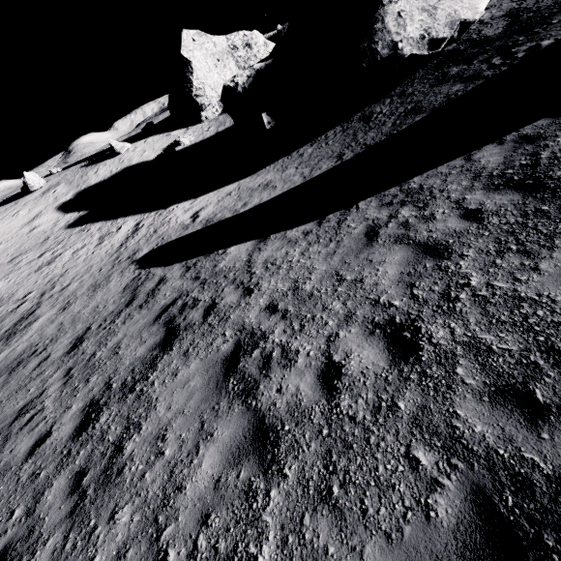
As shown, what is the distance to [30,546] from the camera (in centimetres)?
396

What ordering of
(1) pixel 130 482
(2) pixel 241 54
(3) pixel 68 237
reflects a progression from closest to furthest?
1. (1) pixel 130 482
2. (3) pixel 68 237
3. (2) pixel 241 54

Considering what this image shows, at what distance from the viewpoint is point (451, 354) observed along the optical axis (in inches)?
141

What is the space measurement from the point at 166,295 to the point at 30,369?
4397mm

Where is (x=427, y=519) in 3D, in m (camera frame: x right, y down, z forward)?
(1.16, 1.89, 2.45)

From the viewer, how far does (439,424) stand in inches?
118

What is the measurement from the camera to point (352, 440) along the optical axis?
3.28 meters

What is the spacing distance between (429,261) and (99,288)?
12412 mm

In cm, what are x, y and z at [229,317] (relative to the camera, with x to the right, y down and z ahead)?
(-111, 81, 670)

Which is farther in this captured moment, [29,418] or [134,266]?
[134,266]

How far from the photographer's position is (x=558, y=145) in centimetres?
619

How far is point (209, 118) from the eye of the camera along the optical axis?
3283 cm

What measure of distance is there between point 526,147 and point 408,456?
715cm

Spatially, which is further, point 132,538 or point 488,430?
point 132,538

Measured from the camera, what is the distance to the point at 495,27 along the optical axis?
15.9 metres

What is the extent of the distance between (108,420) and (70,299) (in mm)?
9413

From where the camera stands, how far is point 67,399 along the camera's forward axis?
675 cm

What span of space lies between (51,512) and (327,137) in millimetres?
17685

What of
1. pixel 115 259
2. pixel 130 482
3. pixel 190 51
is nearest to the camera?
pixel 130 482

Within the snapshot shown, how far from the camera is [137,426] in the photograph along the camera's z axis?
5030 mm

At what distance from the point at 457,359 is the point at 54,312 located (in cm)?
1397

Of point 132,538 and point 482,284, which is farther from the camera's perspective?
point 482,284

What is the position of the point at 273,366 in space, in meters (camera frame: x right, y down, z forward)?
(-0.12, 1.33, 4.81)
